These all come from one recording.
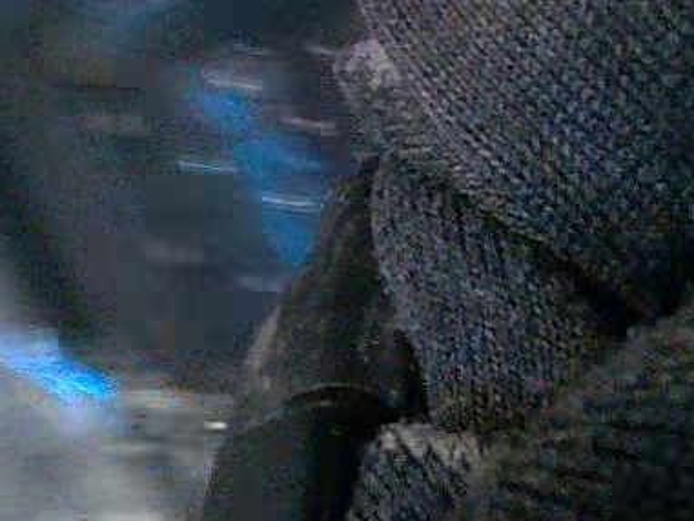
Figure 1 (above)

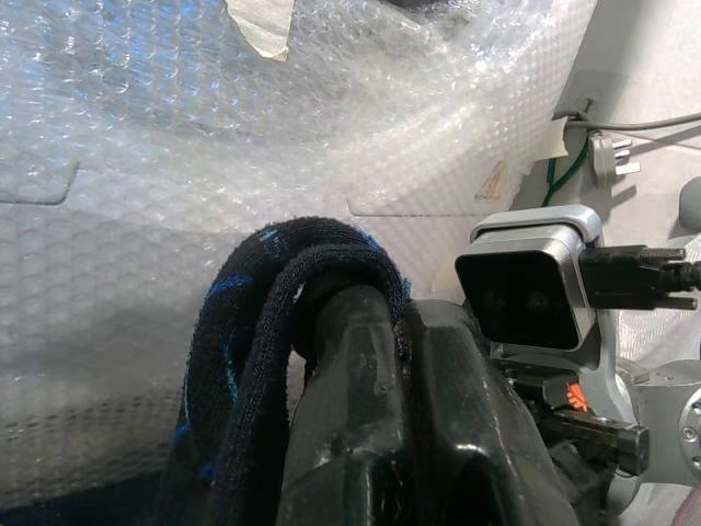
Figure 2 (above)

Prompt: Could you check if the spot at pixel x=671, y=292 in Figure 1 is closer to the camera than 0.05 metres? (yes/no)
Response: no

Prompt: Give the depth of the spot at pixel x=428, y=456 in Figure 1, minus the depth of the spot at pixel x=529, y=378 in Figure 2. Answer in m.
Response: -0.101 metres

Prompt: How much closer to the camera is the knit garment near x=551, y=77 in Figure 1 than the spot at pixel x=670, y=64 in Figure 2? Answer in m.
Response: 0.411 metres

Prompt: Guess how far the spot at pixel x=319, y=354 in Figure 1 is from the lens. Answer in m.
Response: 0.062 metres

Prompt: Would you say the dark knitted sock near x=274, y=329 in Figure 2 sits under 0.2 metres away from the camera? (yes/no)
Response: yes

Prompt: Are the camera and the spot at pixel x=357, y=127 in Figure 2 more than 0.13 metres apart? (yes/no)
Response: yes

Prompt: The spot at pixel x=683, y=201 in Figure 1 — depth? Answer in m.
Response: 0.058 metres

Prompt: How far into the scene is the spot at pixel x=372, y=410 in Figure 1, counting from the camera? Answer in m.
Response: 0.060 metres

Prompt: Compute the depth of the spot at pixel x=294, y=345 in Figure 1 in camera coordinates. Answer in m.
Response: 0.065 metres

